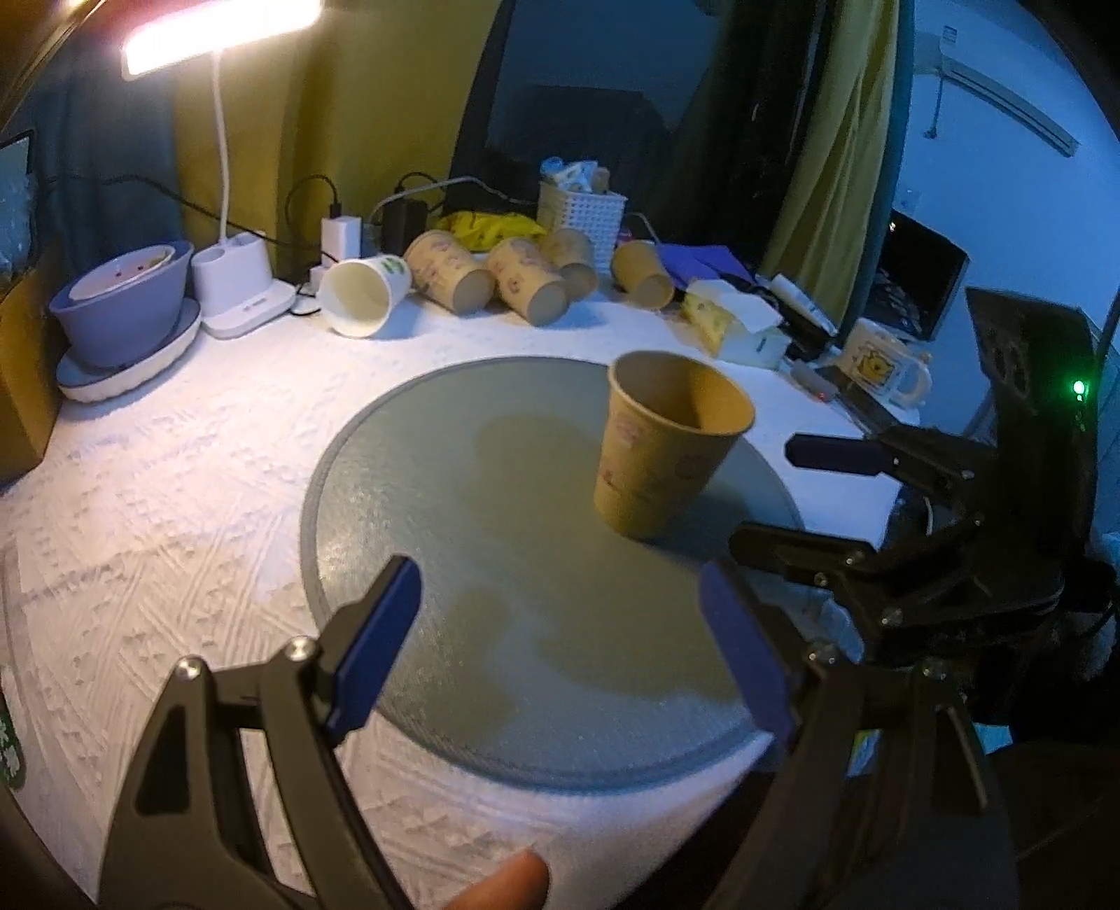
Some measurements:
Q: Which direction should a lid resting on the brown paper cup near (659, 475) be shifted in the image to cover the plain cup near (359, 292) instead, left or right?
A: left
Q: Panning a tight window horizontally from the plain cup near (359, 292) toward the brown paper cup near (659, 475): is that a pan to the right or left?
A: right
